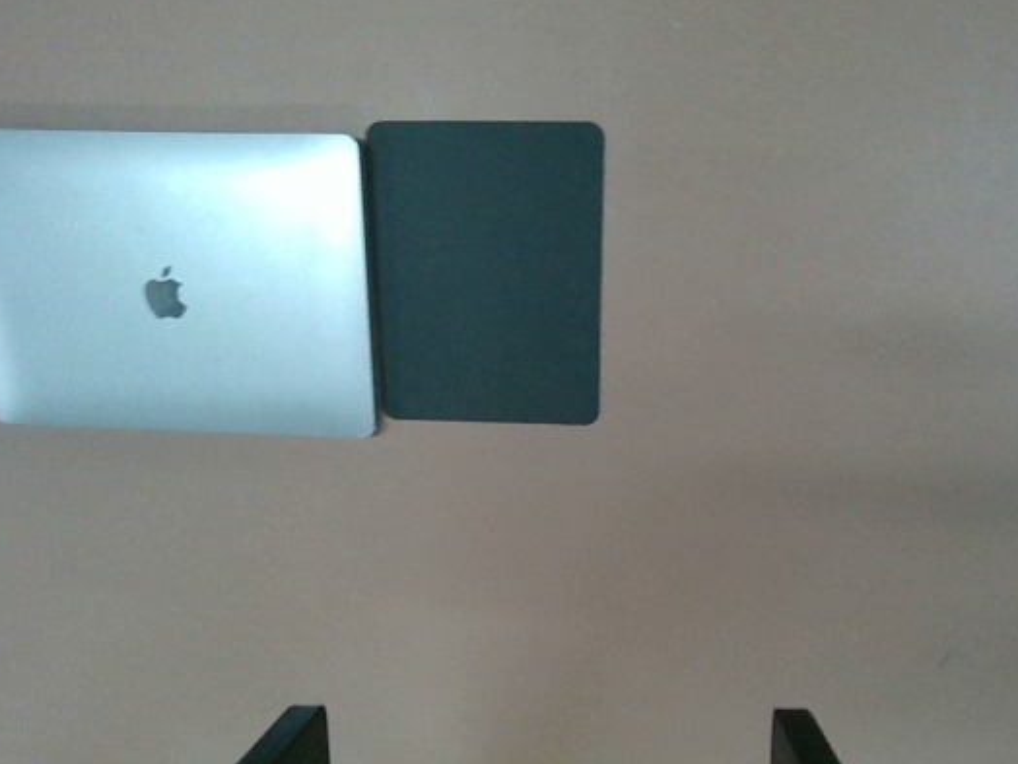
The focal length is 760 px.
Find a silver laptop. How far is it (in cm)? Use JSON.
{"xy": [169, 280], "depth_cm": 53.8}
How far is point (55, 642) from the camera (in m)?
0.645
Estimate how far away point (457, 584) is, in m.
0.606
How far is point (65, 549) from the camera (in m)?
0.618
